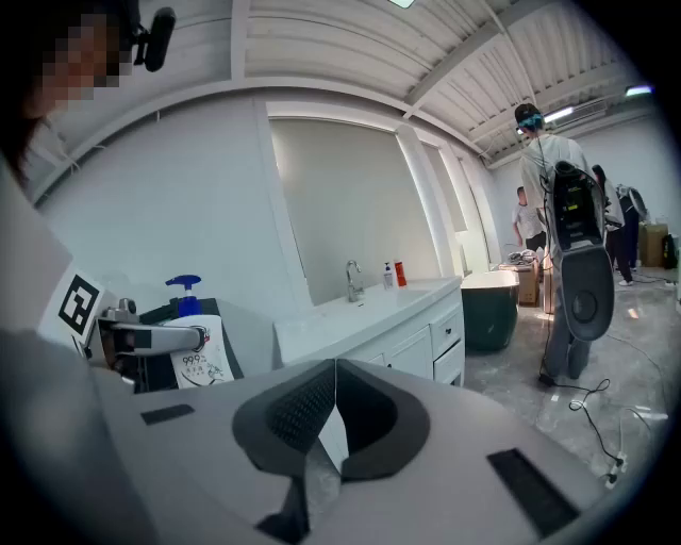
### Estimate how far point (x=408, y=148) lies from point (x=386, y=193) in the physical scene. (in centimetres) Use a full sentence.
The distance separating point (x=386, y=193) and point (x=408, y=148) is roughly 85.4cm.

### For my depth test, please say which of point (x=275, y=166) and point (x=386, y=193) is the farther object. Use a full sentence.
Comparing point (x=386, y=193) and point (x=275, y=166), the more distant object is point (x=386, y=193).

### Find the distance between point (x=263, y=214) and point (x=288, y=314). (in centimetres) Use a full sentence.
The distance from point (x=263, y=214) to point (x=288, y=314) is 60.6cm.

